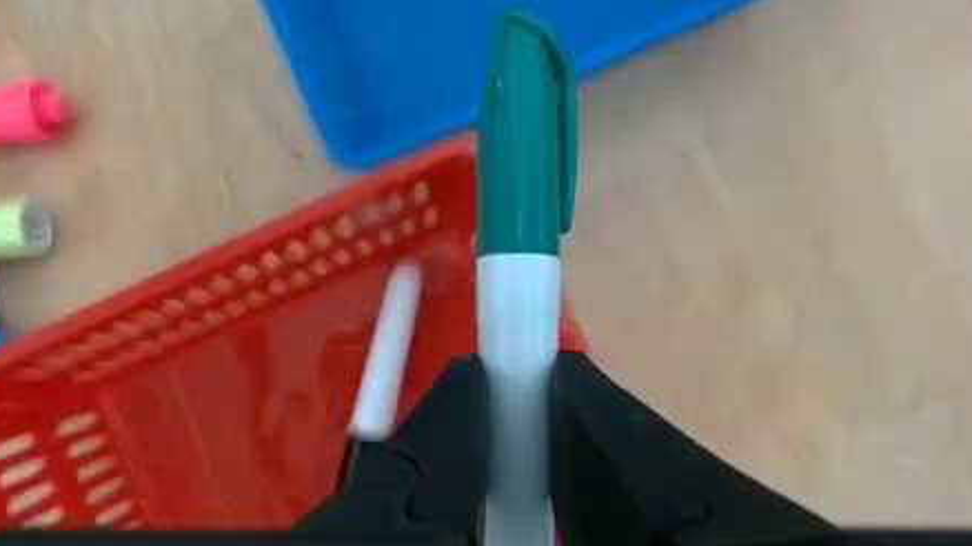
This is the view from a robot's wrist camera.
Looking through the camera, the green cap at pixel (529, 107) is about 9.9cm away.
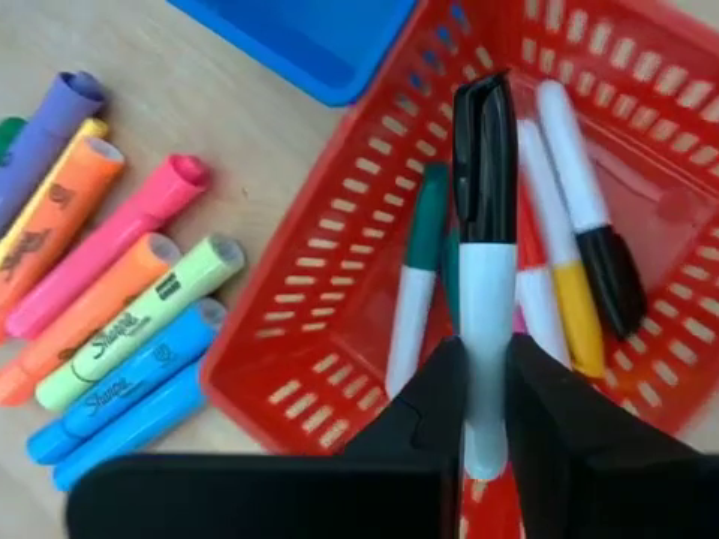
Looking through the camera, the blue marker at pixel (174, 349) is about 19.6cm away.
